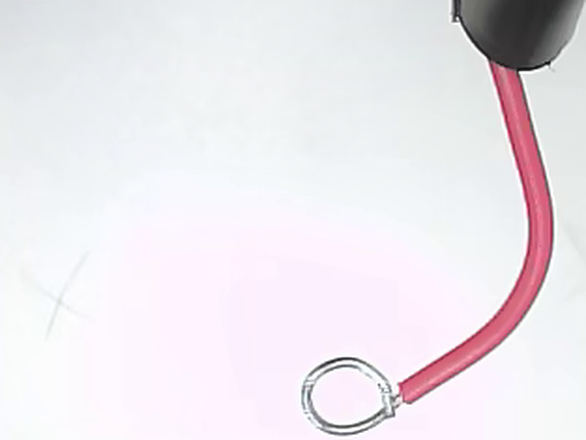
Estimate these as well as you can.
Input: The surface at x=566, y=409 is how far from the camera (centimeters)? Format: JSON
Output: {"value_cm": 26.5}
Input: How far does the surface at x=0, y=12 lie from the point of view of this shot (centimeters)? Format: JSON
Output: {"value_cm": 24.6}
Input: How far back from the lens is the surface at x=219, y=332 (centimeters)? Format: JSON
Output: {"value_cm": 26.6}
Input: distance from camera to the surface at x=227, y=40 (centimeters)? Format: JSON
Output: {"value_cm": 24.4}
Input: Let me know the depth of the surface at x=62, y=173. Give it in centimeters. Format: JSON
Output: {"value_cm": 25.7}
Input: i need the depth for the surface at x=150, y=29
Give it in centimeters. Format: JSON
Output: {"value_cm": 24.5}
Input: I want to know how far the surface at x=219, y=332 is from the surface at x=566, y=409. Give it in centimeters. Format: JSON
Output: {"value_cm": 7.4}
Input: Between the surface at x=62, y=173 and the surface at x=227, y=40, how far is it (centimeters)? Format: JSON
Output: {"value_cm": 4.4}
